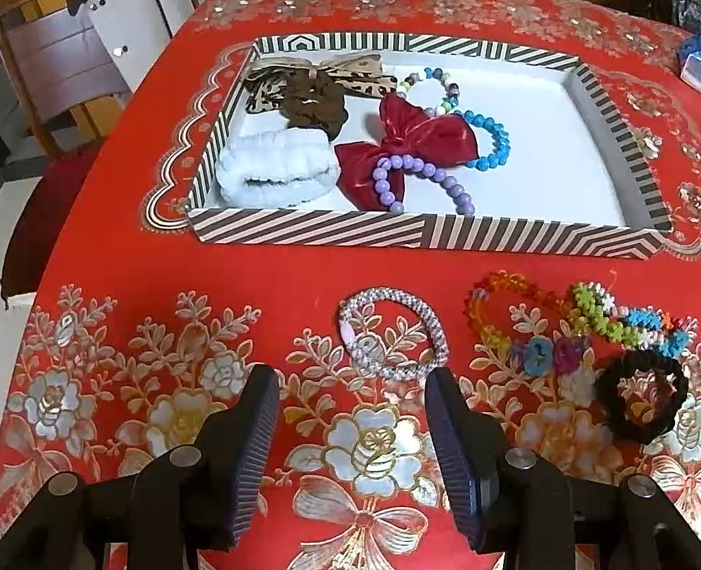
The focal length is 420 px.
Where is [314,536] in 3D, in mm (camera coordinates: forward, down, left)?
(184, 126, 18)

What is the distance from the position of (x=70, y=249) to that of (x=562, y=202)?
0.38 m

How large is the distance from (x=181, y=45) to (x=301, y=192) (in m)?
0.33

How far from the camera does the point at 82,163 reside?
0.80m

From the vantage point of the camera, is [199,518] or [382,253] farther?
[382,253]

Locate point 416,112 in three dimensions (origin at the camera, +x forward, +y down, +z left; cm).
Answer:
(30.0, -13.1, -5.0)

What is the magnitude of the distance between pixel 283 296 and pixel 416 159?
13.2 centimetres

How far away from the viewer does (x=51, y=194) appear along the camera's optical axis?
0.75m

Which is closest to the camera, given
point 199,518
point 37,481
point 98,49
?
point 199,518

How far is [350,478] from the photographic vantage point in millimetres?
199

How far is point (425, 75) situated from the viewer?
1.172 feet

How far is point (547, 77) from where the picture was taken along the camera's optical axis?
1.189ft

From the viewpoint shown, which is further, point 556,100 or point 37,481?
point 556,100

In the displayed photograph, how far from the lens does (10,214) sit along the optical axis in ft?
4.39

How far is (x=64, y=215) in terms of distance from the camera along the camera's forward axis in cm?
71.8

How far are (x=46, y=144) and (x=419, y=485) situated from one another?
1.08 m

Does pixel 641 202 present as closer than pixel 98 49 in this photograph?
Yes

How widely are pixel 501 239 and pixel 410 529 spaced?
0.573 feet

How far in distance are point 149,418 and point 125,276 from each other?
104mm

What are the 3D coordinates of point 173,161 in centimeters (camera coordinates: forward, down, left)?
(31.8, -10.2, 14.7)

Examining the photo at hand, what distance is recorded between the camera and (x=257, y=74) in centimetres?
32.3

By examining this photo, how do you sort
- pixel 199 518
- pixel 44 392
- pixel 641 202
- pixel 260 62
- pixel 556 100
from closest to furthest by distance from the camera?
pixel 199 518 → pixel 44 392 → pixel 641 202 → pixel 260 62 → pixel 556 100

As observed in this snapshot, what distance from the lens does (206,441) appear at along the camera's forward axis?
0.278 ft
